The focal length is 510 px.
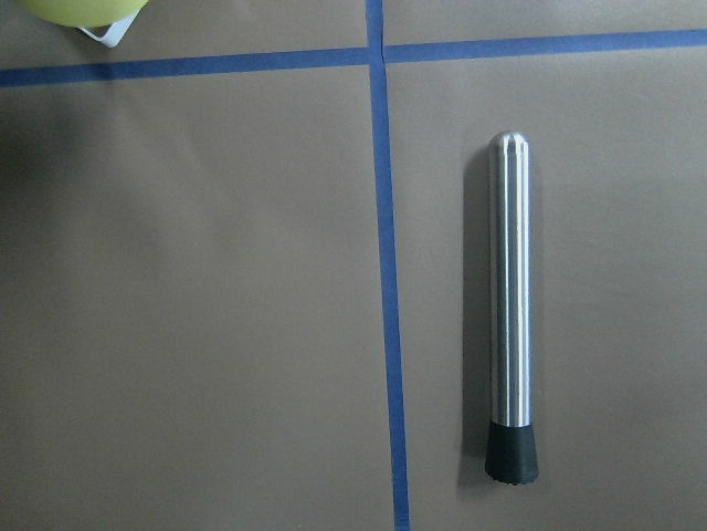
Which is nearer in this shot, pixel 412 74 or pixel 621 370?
pixel 412 74

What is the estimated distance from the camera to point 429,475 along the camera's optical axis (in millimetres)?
336

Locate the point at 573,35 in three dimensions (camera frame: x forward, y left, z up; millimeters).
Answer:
(304, -130, 138)

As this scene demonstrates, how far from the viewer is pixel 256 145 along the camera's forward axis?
1.008ft

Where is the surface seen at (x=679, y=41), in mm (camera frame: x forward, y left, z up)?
(305, -195, 136)

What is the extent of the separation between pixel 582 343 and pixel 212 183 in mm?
252

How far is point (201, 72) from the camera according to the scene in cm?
30.1

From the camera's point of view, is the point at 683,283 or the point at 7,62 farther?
the point at 683,283

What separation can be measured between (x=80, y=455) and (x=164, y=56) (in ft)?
0.830

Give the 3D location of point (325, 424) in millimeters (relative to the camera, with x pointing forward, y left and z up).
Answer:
(330, 18, -100)

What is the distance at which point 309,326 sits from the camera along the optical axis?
32.2 centimetres

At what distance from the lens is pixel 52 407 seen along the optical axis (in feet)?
1.063

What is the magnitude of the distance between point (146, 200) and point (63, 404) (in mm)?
140

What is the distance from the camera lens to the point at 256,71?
30.2 centimetres

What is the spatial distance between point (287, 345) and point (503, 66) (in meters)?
0.213

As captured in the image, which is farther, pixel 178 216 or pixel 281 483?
pixel 281 483

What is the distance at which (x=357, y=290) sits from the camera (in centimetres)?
32.0

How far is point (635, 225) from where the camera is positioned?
1.045 ft

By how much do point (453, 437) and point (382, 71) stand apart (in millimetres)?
233

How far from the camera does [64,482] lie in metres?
0.330

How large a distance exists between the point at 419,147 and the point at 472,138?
0.106 feet
